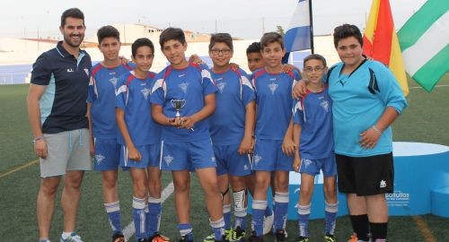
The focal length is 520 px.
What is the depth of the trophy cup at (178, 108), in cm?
412.1
